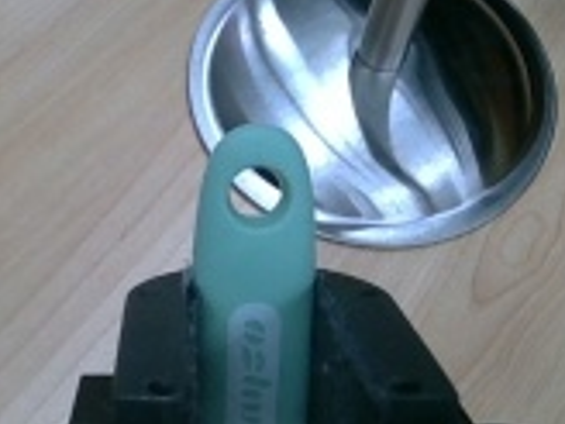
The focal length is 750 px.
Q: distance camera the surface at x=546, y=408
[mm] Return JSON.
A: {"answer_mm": 270}
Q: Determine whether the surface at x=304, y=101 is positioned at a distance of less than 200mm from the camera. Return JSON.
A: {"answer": false}
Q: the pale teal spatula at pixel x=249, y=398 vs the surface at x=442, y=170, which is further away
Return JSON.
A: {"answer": "surface at x=442, y=170"}
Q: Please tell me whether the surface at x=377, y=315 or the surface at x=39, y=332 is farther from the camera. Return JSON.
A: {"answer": "surface at x=39, y=332"}
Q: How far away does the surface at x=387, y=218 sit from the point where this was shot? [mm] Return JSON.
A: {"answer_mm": 293}
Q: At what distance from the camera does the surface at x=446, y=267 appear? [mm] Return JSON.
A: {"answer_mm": 290}
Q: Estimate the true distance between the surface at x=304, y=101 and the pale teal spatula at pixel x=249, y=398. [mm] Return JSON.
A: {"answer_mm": 214}
